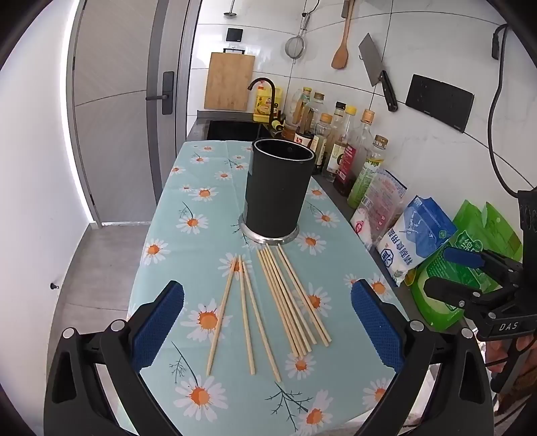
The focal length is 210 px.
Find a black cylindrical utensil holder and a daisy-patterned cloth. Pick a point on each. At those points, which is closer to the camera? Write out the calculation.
Black cylindrical utensil holder: pixel (282, 165), depth ~ 29.1 cm
Daisy-patterned cloth: pixel (194, 239), depth ~ 35.6 cm
Compare the depths: 29.1 < 35.6
Answer: black cylindrical utensil holder
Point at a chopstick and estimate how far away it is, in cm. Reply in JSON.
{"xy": [260, 323], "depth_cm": 25.8}
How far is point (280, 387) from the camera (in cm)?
19.2
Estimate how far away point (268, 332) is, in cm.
25.0
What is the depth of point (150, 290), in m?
0.261
